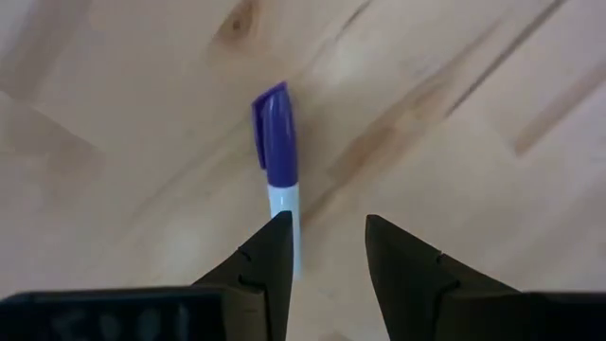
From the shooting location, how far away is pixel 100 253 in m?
0.130

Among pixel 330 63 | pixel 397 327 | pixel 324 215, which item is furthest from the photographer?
pixel 324 215

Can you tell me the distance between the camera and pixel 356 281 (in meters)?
0.158

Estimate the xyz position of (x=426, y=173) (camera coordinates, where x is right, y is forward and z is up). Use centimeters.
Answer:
(5.5, 13.8, 0.0)

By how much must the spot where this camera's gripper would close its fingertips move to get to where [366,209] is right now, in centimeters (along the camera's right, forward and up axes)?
(1.8, 3.2, 0.2)

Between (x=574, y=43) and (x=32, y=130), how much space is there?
20.9 cm

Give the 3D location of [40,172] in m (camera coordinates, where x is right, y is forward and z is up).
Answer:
(-0.099, 0.113, 0.000)

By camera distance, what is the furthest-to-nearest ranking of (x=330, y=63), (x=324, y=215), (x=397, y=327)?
(x=324, y=215) > (x=330, y=63) > (x=397, y=327)

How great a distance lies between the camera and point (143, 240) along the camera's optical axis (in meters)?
0.130

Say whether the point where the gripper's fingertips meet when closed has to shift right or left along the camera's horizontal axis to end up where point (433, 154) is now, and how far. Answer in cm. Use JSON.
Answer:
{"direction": "right", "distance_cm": 4.6}

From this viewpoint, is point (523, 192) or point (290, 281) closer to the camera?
point (290, 281)

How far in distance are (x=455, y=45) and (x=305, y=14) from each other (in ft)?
0.195

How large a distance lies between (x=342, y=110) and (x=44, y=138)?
109 millimetres

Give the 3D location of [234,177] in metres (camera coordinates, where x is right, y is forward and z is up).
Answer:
(-0.029, 0.125, -0.002)

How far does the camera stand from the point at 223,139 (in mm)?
118

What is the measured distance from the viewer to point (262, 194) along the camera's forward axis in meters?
0.130

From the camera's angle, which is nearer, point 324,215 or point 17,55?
point 17,55

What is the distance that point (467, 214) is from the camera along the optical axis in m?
0.151

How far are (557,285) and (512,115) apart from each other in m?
0.124

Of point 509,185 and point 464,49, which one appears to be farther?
point 509,185

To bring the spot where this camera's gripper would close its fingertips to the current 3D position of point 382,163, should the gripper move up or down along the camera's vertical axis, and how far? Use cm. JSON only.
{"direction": "up", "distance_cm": 2.3}

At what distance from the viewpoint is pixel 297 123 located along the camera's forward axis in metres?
0.120

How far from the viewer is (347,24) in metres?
0.108

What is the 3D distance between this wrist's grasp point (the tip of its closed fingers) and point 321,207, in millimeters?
28

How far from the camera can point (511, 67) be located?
124 millimetres

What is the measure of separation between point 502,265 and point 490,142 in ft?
0.257

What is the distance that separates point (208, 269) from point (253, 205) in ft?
0.129
